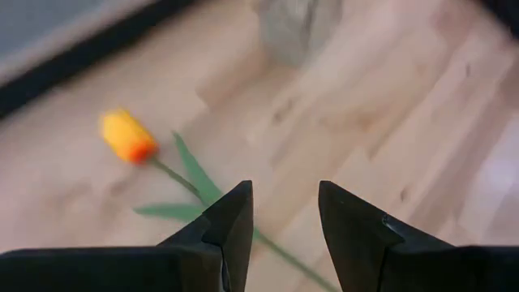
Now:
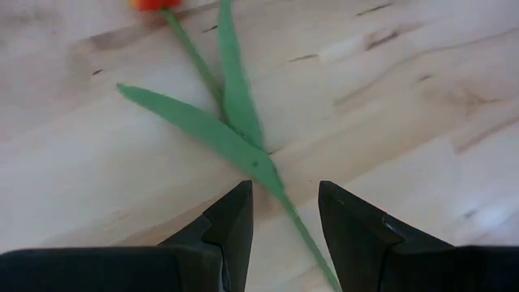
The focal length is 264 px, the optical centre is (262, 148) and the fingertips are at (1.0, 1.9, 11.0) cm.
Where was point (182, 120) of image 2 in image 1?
[178, 213]
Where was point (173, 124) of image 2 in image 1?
[171, 217]
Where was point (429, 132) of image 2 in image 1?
[344, 152]
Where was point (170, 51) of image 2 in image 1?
[158, 176]
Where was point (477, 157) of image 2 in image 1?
[386, 155]
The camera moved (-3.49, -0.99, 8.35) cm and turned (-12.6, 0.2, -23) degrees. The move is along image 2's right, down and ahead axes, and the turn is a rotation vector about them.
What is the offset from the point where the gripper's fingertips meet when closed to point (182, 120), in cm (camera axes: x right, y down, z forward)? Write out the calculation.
Same point in image 1: (178, 213)
Lens distortion: small
Corrected for the turn = (178, 213) rotated by (12.6, -0.2, 23) degrees = (171, 118)
Shift in x = 171 - 182 = -11 px
Pixels from centre = 171 - 262 = -91 px
Depth = (focal length · move right - pixels from centre · move ahead) / shift = (264 · (-3.49) - (-91) · 8.35) / (-11) = (-921.36 - (-759.85)) / (-11) = -161.51 / (-11) = 14.7 cm
Right of the camera = (x - centre x) · depth / focal length = (182 - 262) · 14.7 / 264 = -4.5 cm
Down from the camera = (y - centre y) · depth / focal length = (120 - 148) · 14.7 / 264 = -1.6 cm
From the fingertips = (right, down, depth) - fingertips = (-4.5, -1.6, 14.7) - (1.0, 1.9, 11.0) = (-5.5, -3.5, 3.7) cm
Is that point where the fingertips would close? no
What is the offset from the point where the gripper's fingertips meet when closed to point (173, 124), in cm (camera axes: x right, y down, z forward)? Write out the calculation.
Same point in image 1: (171, 217)
Lens distortion: small
Corrected for the turn = (171, 217) rotated by (12.6, -0.2, 23) degrees = (164, 119)
Shift in x = 164 - 173 = -9 px, too small to triangulate
Estimated depth ≈ 14.5 cm
Right of the camera = (x - centre x) · depth / focal length = (173 - 262) · 14.5 / 264 = -4.9 cm
Down from the camera = (y - centre y) · depth / focal length = (124 - 148) · 14.5 / 264 = -1.3 cm
From the fingertips = (right, down, depth) - fingertips = (-4.9, -1.3, 14.5) - (1.0, 1.9, 11.0) = (-5.9, -3.2, 3.5) cm
Is that point where the fingertips would close? no
